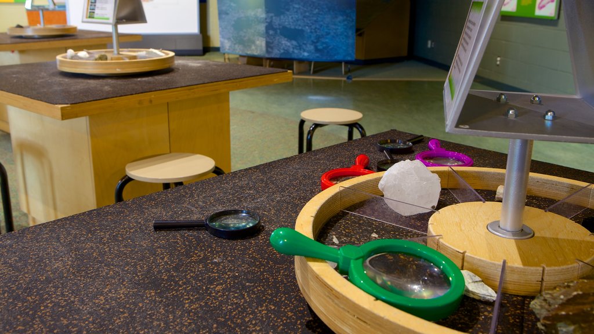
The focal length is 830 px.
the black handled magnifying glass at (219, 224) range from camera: 124 centimetres
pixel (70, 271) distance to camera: 113 centimetres
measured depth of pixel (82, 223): 127 centimetres
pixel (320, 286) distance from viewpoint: 99 centimetres
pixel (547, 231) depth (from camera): 111 centimetres
